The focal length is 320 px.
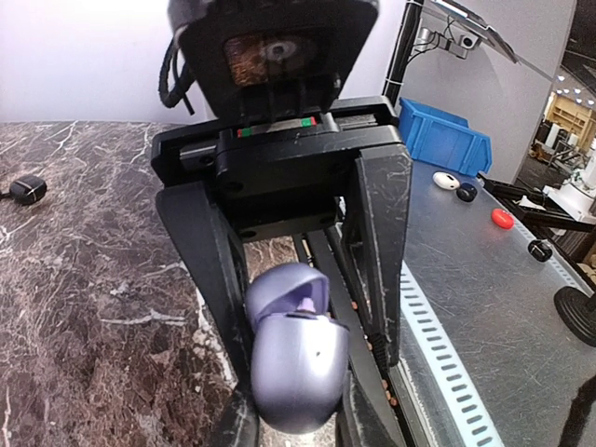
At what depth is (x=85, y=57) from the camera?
54.0cm

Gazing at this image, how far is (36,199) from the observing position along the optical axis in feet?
1.014

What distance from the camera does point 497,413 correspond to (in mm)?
200

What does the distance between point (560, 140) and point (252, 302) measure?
19.097 feet

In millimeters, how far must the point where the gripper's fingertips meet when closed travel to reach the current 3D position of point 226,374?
136

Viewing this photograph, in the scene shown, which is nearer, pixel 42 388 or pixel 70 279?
pixel 42 388

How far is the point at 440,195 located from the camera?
54.8 cm

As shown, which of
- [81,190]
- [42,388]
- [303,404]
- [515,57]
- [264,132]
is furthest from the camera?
[515,57]

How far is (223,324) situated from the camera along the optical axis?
0.101 m

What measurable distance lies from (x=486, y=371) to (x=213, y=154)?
0.960 feet

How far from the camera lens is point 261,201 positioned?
0.141m

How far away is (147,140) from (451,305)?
20.83 inches

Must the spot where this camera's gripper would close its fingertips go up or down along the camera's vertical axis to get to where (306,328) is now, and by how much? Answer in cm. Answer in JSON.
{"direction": "up", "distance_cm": 2.7}

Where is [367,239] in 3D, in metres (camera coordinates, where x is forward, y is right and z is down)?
(0.106, 0.026, 0.005)

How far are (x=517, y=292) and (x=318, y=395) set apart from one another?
402 mm

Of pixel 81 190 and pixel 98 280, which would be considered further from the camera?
pixel 81 190

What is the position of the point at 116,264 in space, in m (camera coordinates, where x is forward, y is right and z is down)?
(0.270, -0.163, 0.038)

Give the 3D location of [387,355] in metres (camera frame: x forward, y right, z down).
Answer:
(0.104, 0.035, 0.046)

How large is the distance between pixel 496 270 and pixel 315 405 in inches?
16.31

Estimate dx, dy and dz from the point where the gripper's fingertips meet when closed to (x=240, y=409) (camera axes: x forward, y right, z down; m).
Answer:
(-0.018, -0.016, -0.005)

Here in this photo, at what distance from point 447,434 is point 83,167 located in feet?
1.761

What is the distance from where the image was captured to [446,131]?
640mm

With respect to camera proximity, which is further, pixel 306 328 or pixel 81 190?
pixel 81 190

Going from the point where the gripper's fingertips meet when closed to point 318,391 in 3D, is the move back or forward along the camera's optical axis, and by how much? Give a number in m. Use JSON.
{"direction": "back", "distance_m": 0.019}

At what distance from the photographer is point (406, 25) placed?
1.966 feet

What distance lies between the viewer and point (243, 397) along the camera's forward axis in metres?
0.080

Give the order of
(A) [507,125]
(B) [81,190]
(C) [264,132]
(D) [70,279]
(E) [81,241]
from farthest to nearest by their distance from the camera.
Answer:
(A) [507,125], (B) [81,190], (E) [81,241], (D) [70,279], (C) [264,132]
